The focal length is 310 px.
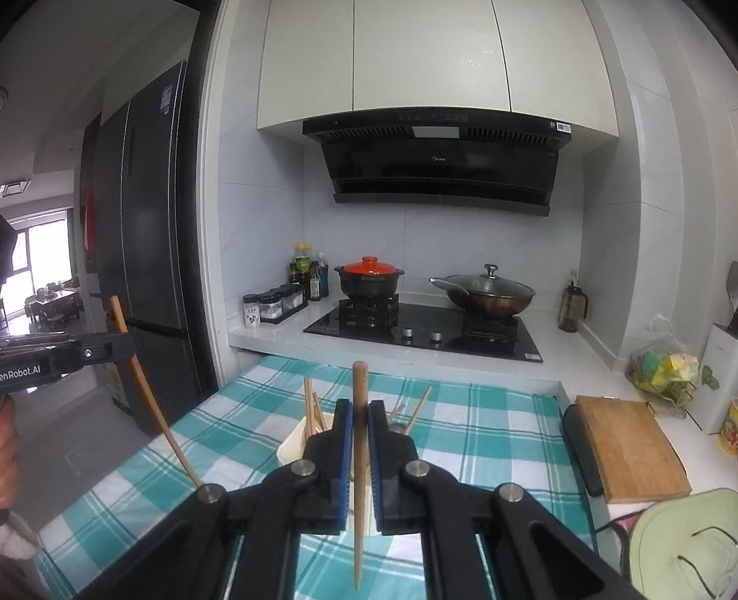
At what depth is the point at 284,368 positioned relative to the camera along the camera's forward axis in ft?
2.70

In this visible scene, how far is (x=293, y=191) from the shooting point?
4.146 ft

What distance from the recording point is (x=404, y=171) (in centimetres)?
106.1

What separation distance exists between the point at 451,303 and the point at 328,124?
0.85 metres

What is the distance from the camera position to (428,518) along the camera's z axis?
0.06 meters

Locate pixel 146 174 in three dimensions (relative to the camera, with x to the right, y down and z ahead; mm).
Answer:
(-829, -500, 852)

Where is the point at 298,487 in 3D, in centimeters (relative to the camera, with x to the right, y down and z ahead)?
(-1.7, 4.6, 6.4)

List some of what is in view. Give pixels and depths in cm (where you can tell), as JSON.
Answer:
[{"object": "dark fridge", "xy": [151, 261], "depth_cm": 93.5}, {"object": "wooden cutting board", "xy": [629, 444]}, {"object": "green mat", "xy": [695, 548]}, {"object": "cream utensil holder", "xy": [291, 442], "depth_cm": 38.8}]

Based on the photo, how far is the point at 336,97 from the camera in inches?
33.19

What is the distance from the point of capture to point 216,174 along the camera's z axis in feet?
2.62

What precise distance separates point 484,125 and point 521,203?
1.232 feet

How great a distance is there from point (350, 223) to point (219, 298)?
678mm

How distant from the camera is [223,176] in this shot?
2.762 feet

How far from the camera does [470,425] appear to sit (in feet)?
1.95

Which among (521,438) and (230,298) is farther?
(230,298)

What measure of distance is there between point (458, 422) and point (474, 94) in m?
0.91

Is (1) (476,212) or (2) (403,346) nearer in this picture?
(2) (403,346)

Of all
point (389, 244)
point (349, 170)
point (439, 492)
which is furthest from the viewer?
point (389, 244)
